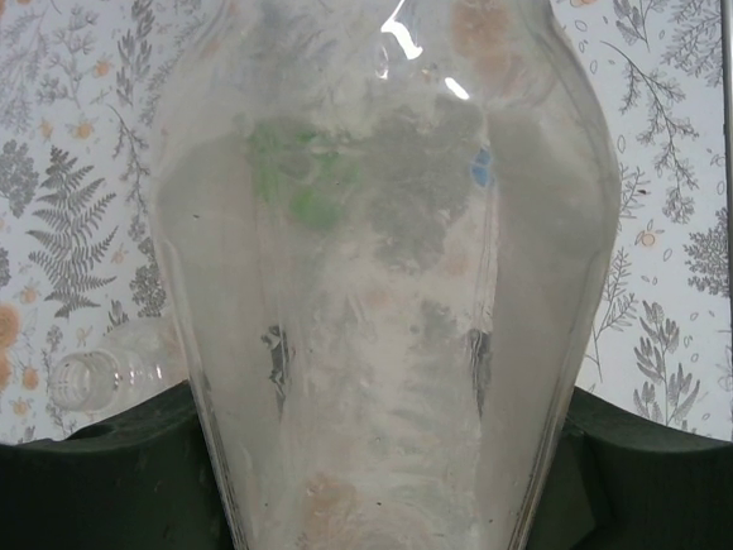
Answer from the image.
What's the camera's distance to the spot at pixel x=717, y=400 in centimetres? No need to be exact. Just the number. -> 29
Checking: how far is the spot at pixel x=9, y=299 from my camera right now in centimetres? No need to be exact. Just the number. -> 45
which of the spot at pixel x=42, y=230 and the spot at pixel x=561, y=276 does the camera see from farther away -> spot at pixel x=42, y=230
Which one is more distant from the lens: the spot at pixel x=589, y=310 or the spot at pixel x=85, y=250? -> spot at pixel x=85, y=250
